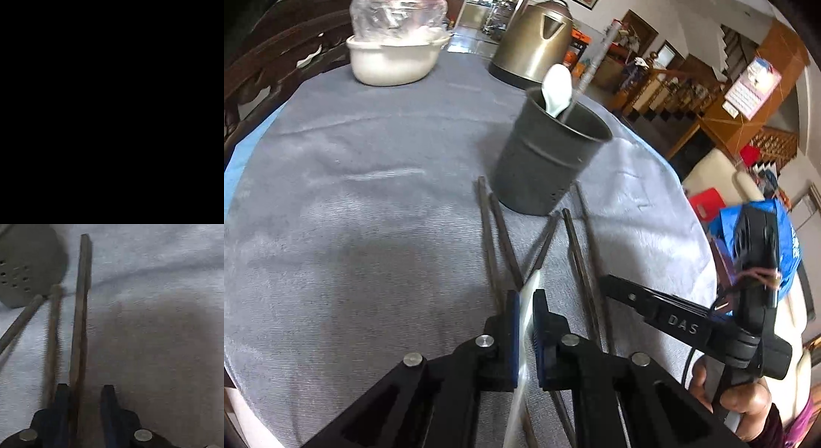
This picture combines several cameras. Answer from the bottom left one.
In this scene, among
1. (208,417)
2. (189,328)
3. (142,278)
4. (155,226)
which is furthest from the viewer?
(155,226)

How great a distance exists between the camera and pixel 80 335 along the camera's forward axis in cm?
15.0

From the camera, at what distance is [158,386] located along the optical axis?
0.410 feet

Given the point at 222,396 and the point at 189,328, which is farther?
the point at 189,328

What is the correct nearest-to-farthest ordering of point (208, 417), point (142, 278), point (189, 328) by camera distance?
point (208, 417) < point (189, 328) < point (142, 278)

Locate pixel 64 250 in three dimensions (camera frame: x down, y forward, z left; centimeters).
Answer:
(-7.3, 18.5, 3.9)

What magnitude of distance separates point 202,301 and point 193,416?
7.0 cm

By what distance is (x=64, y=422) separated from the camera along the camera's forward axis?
0.091m

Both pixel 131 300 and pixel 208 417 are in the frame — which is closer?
pixel 208 417

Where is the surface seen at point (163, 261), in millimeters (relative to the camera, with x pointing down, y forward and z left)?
(-54, 160, -39)

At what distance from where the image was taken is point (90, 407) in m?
0.130

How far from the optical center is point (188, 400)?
117 millimetres

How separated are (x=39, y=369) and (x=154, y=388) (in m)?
0.076

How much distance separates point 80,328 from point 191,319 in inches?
2.83

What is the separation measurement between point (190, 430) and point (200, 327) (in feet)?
0.195

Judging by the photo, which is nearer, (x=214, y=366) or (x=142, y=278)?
(x=214, y=366)

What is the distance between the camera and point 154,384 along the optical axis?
0.414 feet

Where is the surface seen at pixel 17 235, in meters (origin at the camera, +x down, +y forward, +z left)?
(-0.064, 0.127, 0.058)

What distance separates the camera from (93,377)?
13.7 cm

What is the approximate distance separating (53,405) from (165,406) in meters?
0.059

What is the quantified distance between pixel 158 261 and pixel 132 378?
0.087 m

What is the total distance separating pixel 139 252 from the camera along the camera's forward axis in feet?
0.555

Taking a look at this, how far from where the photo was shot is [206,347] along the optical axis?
4.99 inches
